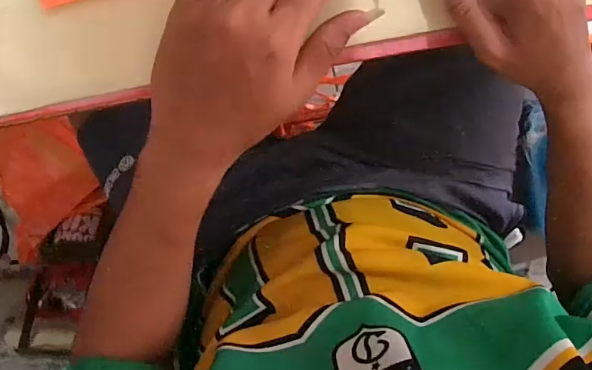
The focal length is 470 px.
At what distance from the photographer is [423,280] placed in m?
0.334

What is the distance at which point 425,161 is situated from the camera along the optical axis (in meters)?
0.490

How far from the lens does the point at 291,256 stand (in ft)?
1.259

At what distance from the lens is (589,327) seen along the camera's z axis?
0.250 meters

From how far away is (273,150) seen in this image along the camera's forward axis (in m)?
0.546

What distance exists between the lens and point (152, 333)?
343 millimetres
